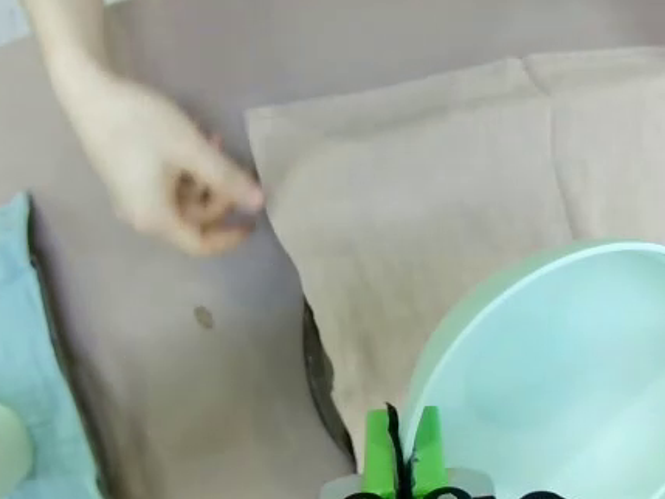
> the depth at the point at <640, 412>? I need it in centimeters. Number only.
16.6
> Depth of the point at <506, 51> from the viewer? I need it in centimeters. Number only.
40.8
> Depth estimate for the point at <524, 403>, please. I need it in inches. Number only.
6.6
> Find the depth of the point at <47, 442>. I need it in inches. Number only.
13.8
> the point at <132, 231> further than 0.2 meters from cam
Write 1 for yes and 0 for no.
1
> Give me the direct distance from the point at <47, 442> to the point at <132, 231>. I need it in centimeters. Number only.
16.5
